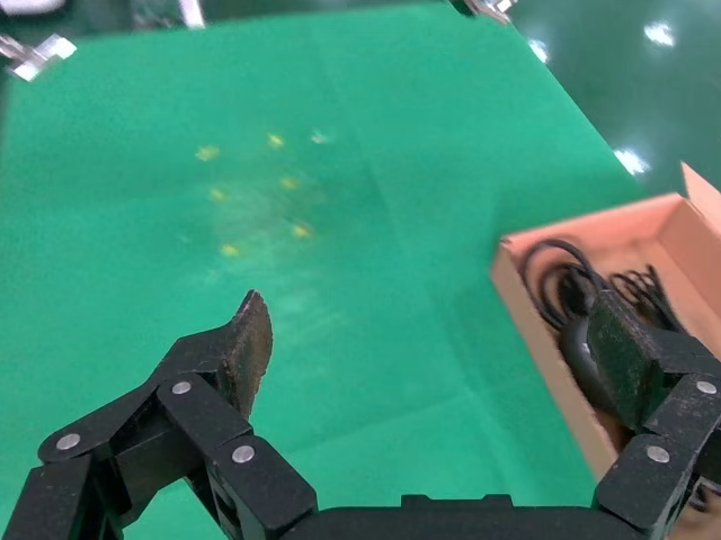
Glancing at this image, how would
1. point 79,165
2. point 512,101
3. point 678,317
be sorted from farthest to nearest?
1. point 512,101
2. point 79,165
3. point 678,317

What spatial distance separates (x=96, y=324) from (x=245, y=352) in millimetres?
309

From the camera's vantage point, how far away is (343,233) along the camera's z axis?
1.443ft

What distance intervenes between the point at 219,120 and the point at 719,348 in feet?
1.672

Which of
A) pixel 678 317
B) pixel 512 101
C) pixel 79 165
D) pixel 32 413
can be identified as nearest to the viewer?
pixel 32 413

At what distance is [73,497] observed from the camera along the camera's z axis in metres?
0.077

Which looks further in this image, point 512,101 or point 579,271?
point 512,101

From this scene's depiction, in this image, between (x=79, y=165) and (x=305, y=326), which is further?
(x=79, y=165)

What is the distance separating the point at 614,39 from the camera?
1588mm

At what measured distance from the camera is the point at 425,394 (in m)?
0.353

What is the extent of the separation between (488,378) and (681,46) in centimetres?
178.7

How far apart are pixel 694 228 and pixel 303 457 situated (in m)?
0.362

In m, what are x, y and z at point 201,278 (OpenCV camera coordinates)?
(-0.128, 0.007, 0.408)

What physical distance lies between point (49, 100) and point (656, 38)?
179.1 cm

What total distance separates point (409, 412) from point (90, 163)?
0.378m

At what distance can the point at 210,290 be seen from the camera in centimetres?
40.1

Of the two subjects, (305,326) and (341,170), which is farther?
(341,170)

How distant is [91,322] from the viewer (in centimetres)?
38.2

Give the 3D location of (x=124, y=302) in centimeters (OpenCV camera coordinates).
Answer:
(-18.2, 2.5, 39.3)

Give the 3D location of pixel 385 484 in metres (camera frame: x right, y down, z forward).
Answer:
(0.017, 0.140, 0.316)

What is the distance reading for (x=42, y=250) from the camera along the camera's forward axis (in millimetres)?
420

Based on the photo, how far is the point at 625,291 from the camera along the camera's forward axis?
1.328 feet

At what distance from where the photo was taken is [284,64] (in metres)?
0.589
